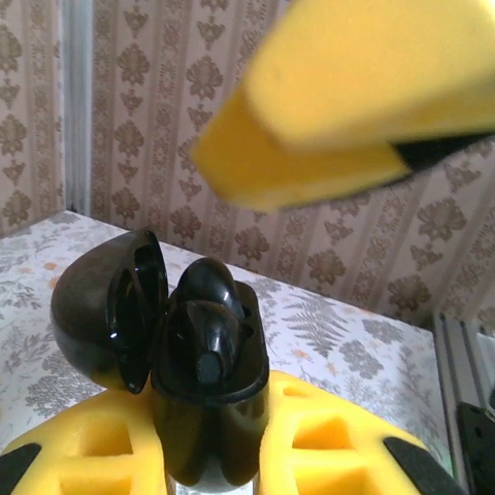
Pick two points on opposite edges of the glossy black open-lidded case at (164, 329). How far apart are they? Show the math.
Physical span ≈ 4.5 cm
Endpoints: (92, 249), (261, 436)
Span in the image = √((261 − 92)² + (436 − 249)²) = 252 px
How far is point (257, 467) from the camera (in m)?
0.070
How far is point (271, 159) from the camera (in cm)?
7.4
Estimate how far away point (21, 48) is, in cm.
65.2
